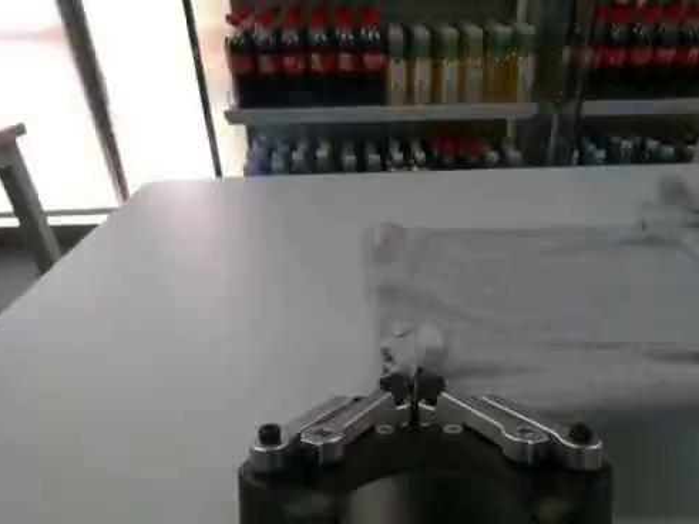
Prompt: Depth to the spot at pixel x=553, y=88, please. Tell me briefly.
Response: Close to 124.7cm.

Prompt: Is the spot at pixel x=27, y=335 or the spot at pixel x=585, y=81 the nearer one? Tell me briefly.
Response: The spot at pixel x=27, y=335, I think.

Prompt: How far from the spot at pixel x=553, y=88 is the spot at pixel x=479, y=234? Tell me briefly.
Response: Just about 98.5cm.

Prompt: The spot at pixel x=386, y=100: more than 83cm from the lens or not?
Response: yep

Prompt: Of the spot at pixel x=23, y=187 and the spot at pixel x=284, y=341, which sits deeper in the scene? Tell me briefly.
Response: It's the spot at pixel x=23, y=187.

